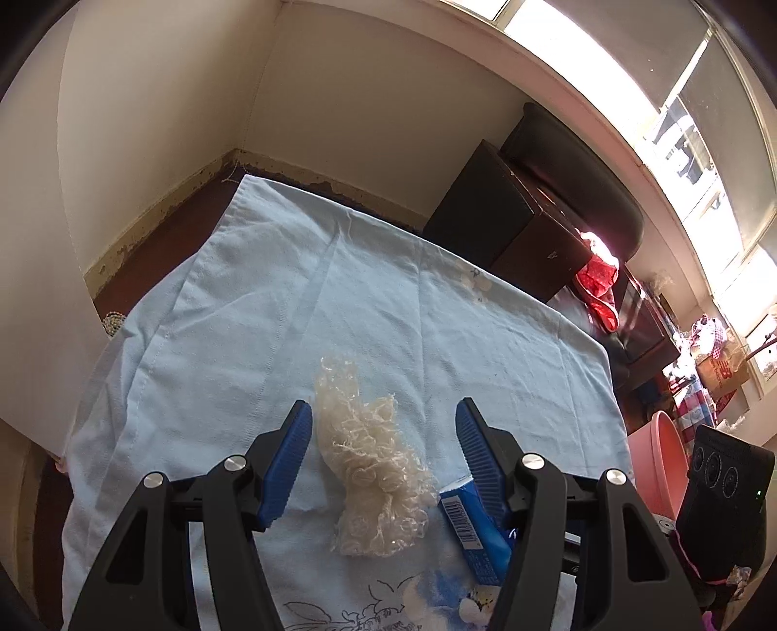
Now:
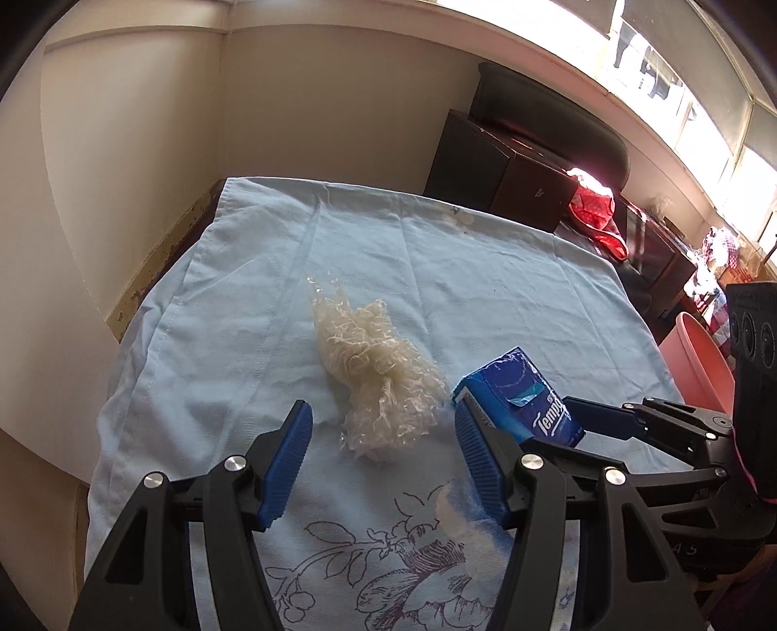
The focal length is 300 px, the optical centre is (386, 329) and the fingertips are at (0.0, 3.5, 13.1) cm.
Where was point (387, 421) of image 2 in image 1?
[383, 537]
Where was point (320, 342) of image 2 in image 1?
[320, 429]
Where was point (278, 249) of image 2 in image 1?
[285, 284]
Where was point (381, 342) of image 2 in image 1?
[390, 458]
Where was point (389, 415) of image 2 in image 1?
[385, 532]
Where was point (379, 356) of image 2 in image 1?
[386, 473]
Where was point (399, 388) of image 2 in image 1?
[399, 506]
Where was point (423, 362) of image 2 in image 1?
[423, 477]
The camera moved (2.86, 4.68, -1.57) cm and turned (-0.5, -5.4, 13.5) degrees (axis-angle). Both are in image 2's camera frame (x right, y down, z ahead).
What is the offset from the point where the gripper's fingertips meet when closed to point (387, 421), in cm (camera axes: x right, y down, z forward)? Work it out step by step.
Match in image 1: (383, 537)
Lens distortion: too large to triangulate
Depth by eye ~ 12.5 cm
Right of the camera = (x - centre x) * depth / focal length = (387 - 386) * 12.5 / 300 = 0.0 cm
Down from the camera = (y - centre y) * depth / focal length = (421 - 329) * 12.5 / 300 = 3.8 cm
Offset = (right, down, depth) - fingertips = (0.0, 3.8, 12.5) - (0.0, 3.5, 13.1) = (0.0, 0.3, -0.6) cm
If I closed now, would that point be between the fingertips? yes
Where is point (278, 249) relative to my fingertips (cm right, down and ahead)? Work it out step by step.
Match in image 1: (285, 284)
Lens distortion: too large to triangulate
Depth by eye ~ 22.9 cm
Right of the camera ~ -8.8 cm
Down from the camera ~ -6.6 cm
Offset = (right, down, depth) - fingertips = (-8.8, -6.6, 22.9) - (0.0, 3.5, 13.1) = (-8.8, -10.1, 9.8) cm
If I closed now, would that point be between the fingertips? no
